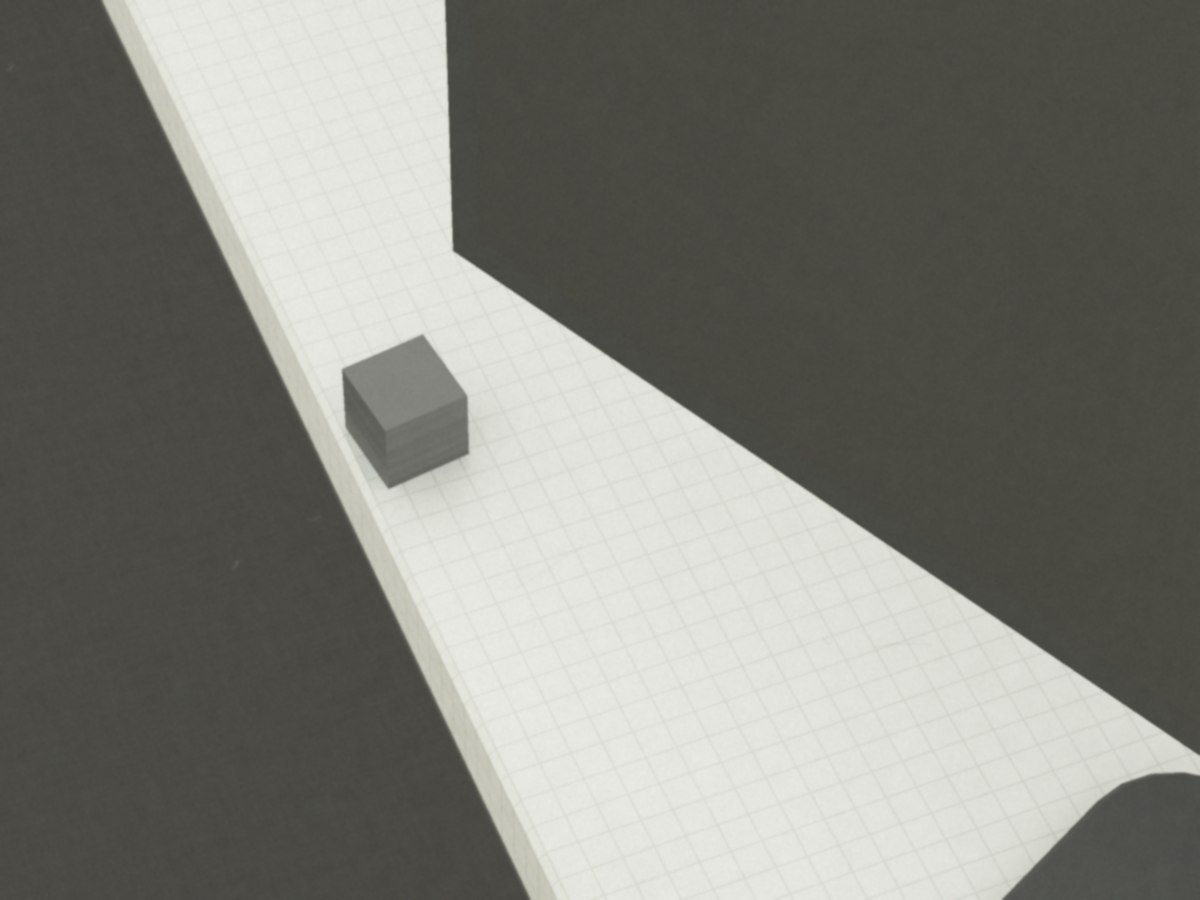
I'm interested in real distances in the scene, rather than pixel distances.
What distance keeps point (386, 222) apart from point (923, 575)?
184mm

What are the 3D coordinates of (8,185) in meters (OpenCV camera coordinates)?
(-0.300, -0.134, 2.067)

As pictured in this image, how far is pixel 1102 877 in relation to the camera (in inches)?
37.89

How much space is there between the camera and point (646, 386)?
1070mm

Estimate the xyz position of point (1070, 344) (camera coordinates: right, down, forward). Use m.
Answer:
(0.088, -0.020, 0.762)

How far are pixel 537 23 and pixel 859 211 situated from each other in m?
0.083

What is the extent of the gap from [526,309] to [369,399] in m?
0.069

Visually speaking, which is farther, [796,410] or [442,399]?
[442,399]

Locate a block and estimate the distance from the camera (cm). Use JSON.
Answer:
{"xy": [405, 411], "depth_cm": 103.3}

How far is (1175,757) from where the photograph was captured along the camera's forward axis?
99.6 centimetres

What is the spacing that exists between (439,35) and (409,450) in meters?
0.161

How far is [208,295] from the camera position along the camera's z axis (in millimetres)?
2021

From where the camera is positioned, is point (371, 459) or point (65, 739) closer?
point (371, 459)

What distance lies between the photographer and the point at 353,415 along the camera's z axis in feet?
3.442

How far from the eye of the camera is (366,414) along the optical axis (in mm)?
1038

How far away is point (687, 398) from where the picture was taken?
0.869m

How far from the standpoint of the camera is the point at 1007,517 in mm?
811

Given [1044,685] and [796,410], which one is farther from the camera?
[1044,685]
